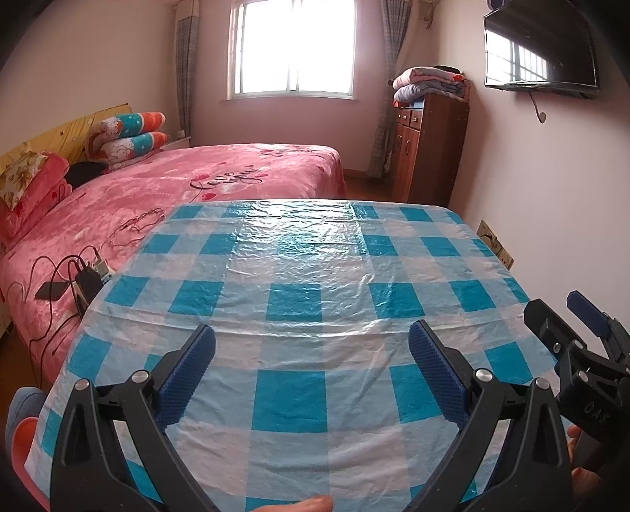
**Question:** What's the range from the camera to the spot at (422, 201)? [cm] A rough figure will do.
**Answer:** 146 cm

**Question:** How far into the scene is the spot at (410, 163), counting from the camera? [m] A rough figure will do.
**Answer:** 1.43 m

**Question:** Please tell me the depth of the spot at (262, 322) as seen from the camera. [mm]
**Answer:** 230 mm

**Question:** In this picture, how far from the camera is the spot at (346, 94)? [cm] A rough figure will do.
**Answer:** 206 cm

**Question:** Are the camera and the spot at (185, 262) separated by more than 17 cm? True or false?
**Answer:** true

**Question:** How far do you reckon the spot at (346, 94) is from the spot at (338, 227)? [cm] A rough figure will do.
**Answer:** 235 cm

